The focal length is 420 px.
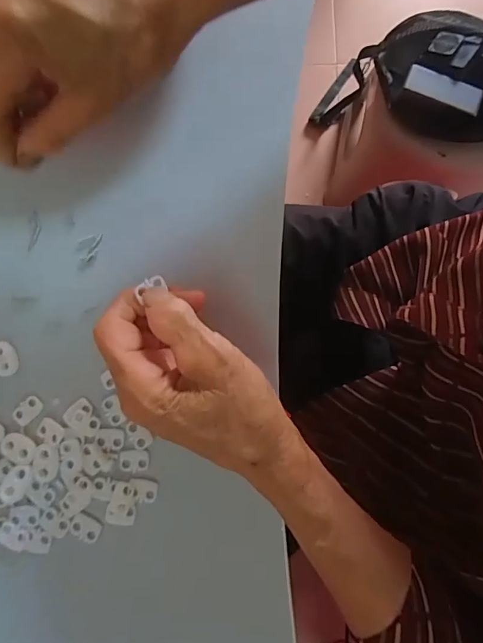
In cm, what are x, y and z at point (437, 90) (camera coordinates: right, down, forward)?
(32.2, -38.0, 64.1)

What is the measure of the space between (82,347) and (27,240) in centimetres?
8.2

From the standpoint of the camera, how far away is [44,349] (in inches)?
10.98

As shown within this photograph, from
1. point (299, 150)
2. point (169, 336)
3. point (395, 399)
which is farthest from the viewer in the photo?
point (299, 150)

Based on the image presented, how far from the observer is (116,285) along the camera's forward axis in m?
0.281

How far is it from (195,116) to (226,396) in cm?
19.3

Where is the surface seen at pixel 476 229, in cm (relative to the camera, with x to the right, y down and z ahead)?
(21.8, -8.6, 37.7)

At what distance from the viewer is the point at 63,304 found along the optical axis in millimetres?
279

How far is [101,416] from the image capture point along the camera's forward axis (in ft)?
0.901

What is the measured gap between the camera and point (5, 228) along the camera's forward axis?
11.03 inches

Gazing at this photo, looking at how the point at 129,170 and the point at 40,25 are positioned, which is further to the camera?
the point at 129,170

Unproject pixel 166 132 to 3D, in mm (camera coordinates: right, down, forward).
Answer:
(-52, -132, 276)

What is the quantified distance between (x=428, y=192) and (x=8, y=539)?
1.427ft

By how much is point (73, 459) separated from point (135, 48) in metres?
0.234

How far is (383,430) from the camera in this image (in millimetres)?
379

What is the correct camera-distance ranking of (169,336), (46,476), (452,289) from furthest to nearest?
(452,289)
(46,476)
(169,336)

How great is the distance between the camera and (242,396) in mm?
208

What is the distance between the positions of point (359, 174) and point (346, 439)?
0.614 meters

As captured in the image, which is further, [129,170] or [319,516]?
[129,170]

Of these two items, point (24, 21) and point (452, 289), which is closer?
point (24, 21)

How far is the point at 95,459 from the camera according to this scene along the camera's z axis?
0.273 metres

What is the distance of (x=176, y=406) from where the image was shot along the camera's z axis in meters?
0.208

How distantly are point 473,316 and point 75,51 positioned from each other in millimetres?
285
